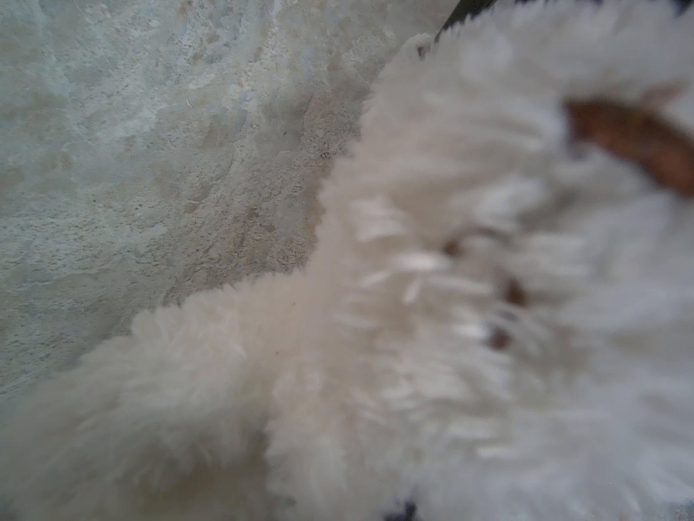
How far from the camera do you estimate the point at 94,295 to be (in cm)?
15.6

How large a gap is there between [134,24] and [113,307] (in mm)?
165

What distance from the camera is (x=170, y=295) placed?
0.163 metres

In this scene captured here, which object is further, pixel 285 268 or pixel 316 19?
pixel 316 19

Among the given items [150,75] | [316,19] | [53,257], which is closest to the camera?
[53,257]

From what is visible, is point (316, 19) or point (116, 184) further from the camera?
point (316, 19)

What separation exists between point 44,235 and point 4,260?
0.068 ft

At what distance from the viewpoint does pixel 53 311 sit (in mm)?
150

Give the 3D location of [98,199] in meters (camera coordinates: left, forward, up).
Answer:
(0.140, 0.165, 0.032)

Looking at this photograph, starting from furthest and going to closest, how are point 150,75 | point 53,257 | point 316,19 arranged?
point 316,19, point 150,75, point 53,257

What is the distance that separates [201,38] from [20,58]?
9.8 cm

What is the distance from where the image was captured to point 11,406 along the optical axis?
13.9 cm

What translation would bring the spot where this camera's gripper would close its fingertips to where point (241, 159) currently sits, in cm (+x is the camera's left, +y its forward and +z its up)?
(6.5, 9.5, 11.5)

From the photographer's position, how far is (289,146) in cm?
19.4

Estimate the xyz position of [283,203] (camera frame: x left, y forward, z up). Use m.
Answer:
(0.041, 0.186, 0.033)

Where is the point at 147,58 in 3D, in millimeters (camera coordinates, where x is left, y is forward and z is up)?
(123, 187, 117)

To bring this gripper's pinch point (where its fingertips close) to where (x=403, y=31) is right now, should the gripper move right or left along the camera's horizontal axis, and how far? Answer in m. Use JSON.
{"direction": "right", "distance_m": 0.043}

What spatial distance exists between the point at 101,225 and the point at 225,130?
87 mm

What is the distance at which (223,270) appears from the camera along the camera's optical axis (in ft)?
0.561

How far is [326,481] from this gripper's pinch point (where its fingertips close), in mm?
22

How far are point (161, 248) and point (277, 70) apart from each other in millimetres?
133

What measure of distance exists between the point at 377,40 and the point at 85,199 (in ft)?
0.706

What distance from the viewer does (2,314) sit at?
5.75 inches

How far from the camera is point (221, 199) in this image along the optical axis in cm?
17.9

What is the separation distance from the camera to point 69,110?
0.563ft

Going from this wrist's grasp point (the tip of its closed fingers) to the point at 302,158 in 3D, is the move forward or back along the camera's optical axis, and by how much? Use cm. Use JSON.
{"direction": "forward", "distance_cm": 10.3}
